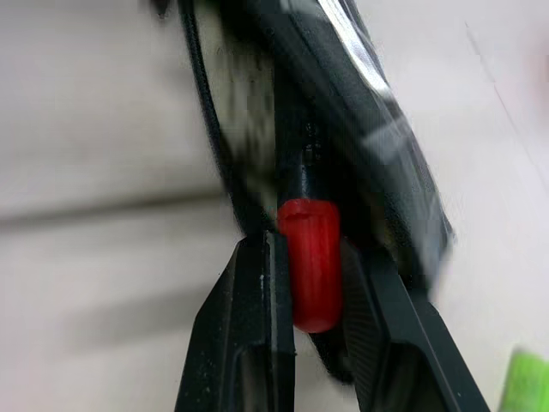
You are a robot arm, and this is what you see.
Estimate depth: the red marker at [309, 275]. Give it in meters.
0.081 meters.

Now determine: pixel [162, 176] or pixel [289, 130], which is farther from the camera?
Pixel [162, 176].

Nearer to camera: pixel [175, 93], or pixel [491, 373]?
Pixel [175, 93].

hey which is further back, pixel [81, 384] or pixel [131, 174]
Pixel [131, 174].

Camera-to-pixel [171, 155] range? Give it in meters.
0.131 meters.

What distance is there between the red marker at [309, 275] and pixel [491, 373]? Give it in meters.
0.148 meters.

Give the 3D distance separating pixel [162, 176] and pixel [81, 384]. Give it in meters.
0.072 meters.

